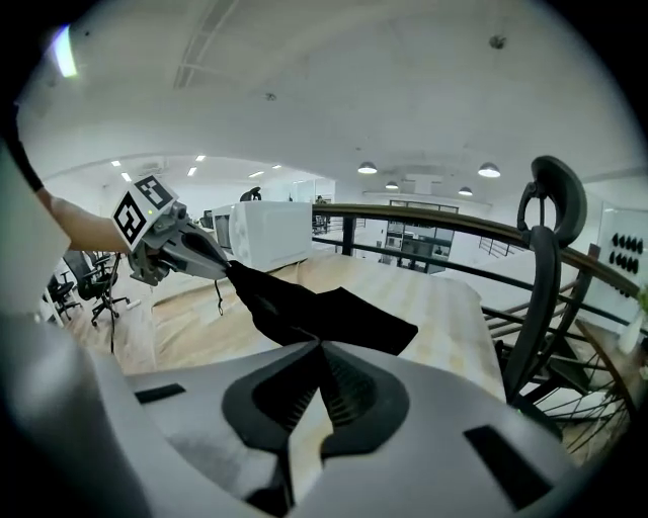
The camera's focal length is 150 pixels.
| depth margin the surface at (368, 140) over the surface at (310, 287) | 287.5cm |
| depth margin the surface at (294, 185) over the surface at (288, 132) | 331.7cm |
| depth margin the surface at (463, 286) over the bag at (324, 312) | 11.7cm |
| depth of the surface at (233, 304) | 35.6cm |
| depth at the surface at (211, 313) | 31.2cm |
